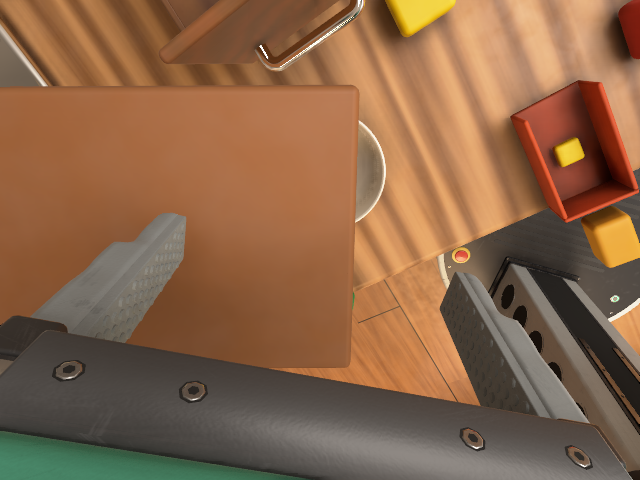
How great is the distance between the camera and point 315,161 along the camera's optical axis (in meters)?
0.209

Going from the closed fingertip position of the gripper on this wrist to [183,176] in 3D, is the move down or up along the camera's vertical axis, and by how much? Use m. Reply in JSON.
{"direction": "up", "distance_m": 0.044}

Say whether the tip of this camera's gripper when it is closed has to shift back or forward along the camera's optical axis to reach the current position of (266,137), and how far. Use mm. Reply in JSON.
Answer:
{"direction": "forward", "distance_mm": 39}

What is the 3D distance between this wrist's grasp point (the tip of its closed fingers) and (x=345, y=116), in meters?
0.082

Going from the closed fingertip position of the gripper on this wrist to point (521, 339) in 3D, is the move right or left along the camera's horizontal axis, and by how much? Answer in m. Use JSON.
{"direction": "right", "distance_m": 0.065}

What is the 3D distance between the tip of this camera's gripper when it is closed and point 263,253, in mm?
74

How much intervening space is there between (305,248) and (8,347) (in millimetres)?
161

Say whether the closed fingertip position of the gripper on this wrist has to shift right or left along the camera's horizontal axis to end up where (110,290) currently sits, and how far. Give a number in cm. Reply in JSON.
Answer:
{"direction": "left", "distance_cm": 5.6}

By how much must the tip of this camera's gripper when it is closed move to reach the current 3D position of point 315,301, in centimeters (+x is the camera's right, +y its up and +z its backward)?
(-0.3, -2.8, -8.0)

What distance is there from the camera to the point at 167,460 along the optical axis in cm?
5.7

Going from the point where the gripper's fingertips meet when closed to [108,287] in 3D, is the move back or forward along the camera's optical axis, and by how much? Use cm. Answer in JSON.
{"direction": "back", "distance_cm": 5.8}

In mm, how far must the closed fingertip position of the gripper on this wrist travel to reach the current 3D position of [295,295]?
83

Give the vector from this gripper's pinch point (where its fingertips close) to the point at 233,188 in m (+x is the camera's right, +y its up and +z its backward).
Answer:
(-0.047, 0.038, -0.051)

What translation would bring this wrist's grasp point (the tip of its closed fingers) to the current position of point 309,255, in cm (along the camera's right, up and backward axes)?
(-0.6, 0.1, -6.7)

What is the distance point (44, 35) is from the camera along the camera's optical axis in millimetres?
526

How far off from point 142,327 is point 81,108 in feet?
0.439

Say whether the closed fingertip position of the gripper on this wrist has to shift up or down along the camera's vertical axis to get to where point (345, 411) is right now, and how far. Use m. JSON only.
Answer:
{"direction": "down", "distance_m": 0.021}

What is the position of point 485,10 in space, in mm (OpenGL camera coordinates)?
(184, 256, -440)

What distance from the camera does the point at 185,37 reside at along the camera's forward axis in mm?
240

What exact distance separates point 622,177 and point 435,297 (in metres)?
1.018
